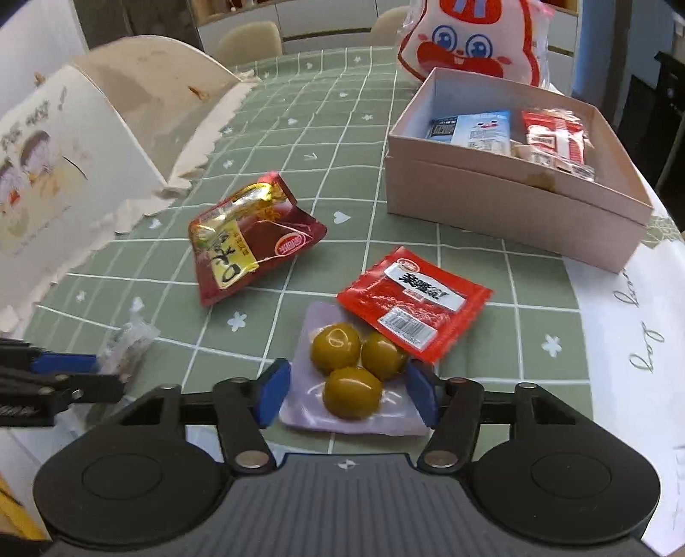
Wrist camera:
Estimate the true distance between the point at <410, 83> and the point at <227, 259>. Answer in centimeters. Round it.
42 cm.

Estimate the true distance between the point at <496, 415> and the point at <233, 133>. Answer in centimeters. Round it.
45 cm.

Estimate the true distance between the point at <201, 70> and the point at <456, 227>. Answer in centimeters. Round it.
55 cm.

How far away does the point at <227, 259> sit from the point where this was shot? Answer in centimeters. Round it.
22 cm.

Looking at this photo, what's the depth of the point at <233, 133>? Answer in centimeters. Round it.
39 cm.

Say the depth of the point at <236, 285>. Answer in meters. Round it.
0.20 m.

